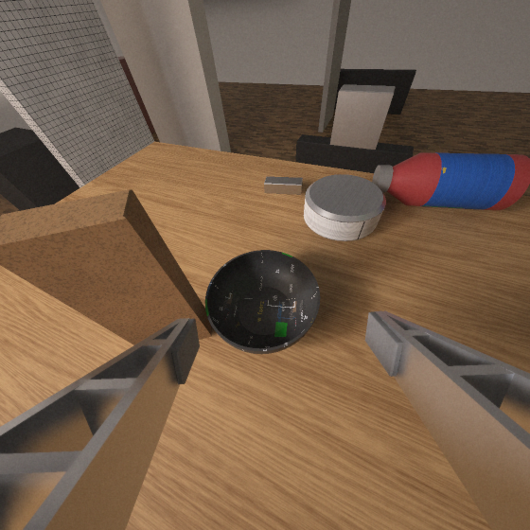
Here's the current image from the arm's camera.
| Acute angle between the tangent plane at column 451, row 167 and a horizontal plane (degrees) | 33° |
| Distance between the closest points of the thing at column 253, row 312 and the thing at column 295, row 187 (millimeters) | 134 mm |
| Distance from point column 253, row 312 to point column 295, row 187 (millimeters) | 184 mm |
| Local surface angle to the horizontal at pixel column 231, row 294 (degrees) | 38° |
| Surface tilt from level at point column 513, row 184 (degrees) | 60° |
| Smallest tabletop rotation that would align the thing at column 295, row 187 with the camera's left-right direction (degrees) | 10° |
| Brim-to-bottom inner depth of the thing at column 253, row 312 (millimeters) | 29 mm |
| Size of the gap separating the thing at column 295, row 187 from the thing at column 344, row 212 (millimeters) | 23 mm |
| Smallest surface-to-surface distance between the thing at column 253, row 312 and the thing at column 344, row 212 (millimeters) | 63 mm |
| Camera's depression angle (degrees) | 52° |
